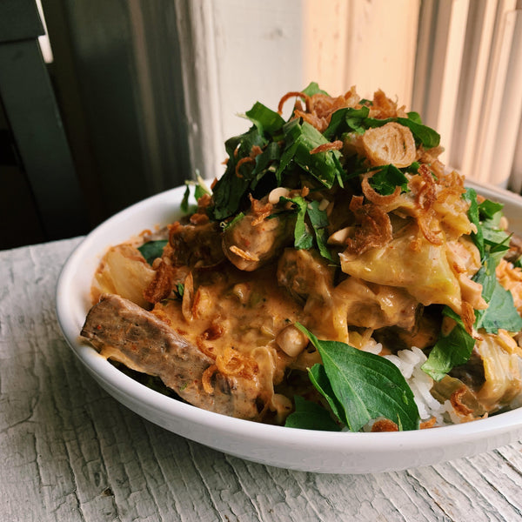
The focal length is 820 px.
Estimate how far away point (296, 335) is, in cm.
32.5
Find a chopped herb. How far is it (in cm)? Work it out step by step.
Location: (449, 349)
Edge pixels: (433, 378), (463, 324)
Apparent span = sqrt((463 - 433)^2 + (378 - 324)^2) = 62 px
Actual span: about 2.5 cm
Depth = focal length * actual span / apparent span = 820 * 2.5 / 62 = 33.1 cm
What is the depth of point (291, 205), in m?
0.337
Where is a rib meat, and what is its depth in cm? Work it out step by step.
Location: (166, 357)
Edge pixels: (90, 311), (258, 414)
Apparent span = sqrt((258 - 90)^2 + (414 - 311)^2) = 197 px
Actual span: about 7.6 cm
Depth = focal length * actual span / apparent span = 820 * 7.6 / 197 = 31.6 cm
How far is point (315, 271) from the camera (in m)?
0.327
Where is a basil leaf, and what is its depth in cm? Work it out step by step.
Location: (365, 384)
Edge pixels: (296, 325), (418, 427)
Apparent span = sqrt((418 - 296)^2 + (427 - 325)^2) = 159 px
Actual span: about 6.1 cm
Depth = focal length * actual span / apparent span = 820 * 6.1 / 159 = 31.5 cm
